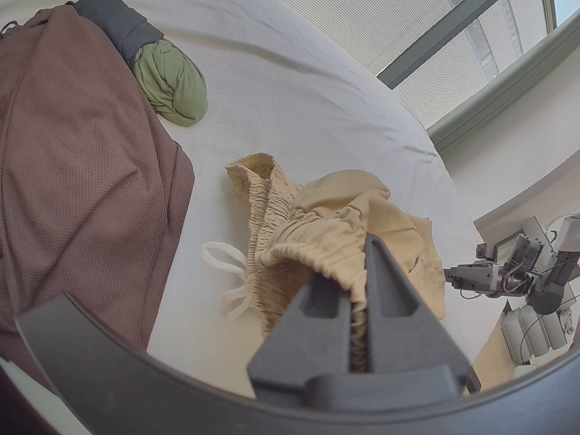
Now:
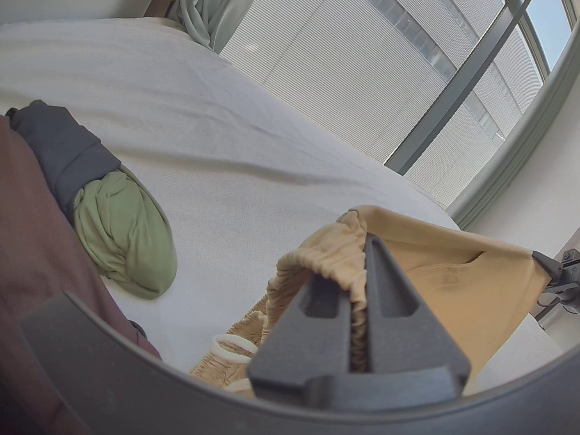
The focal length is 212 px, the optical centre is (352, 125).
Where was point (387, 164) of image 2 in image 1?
[379, 76]
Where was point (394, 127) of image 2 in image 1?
[392, 41]
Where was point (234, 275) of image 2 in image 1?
[246, 119]
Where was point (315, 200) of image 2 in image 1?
[310, 84]
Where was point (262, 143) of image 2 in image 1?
[268, 34]
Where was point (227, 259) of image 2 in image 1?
[242, 108]
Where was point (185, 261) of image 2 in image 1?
[212, 106]
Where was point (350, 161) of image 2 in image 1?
[345, 64]
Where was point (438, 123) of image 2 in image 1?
[435, 45]
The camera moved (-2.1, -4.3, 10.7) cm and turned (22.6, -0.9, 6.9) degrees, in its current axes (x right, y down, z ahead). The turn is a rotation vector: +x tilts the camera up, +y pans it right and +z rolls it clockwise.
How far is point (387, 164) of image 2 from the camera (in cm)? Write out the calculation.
In image 1: (379, 76)
Lens distortion: small
Corrected for the turn = (379, 76) rotated by (-22.6, 0.9, -6.9) degrees = (381, 158)
Shift in x = 381 − 387 = -6 px, too small to triangulate
Depth ≈ 149.2 cm
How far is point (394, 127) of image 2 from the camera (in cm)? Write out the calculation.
In image 1: (392, 41)
Lens distortion: small
Corrected for the turn = (392, 41) rotated by (-22.6, 0.9, -6.9) degrees = (388, 124)
Shift in x = 388 − 394 = -6 px, too small to triangulate
Depth ≈ 142.9 cm
